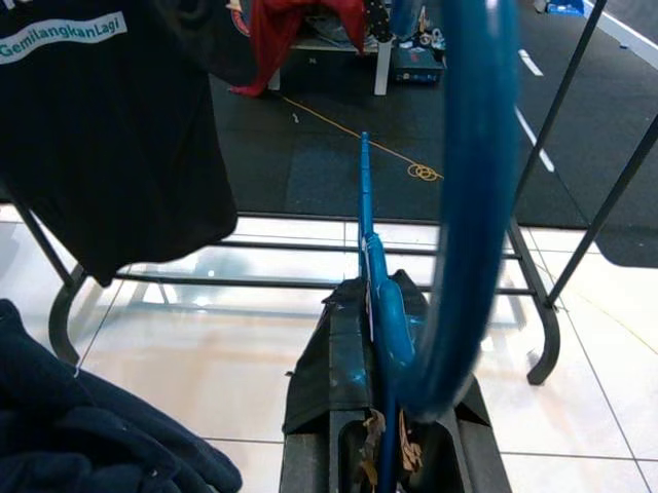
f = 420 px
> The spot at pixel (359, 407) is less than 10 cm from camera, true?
yes
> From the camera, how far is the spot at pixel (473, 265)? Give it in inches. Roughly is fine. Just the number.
3
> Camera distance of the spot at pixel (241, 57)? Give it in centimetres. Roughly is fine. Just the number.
64
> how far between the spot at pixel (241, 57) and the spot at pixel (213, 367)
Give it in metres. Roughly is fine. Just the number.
0.60
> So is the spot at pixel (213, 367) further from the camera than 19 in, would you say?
yes
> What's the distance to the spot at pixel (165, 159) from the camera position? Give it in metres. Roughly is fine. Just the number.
0.70
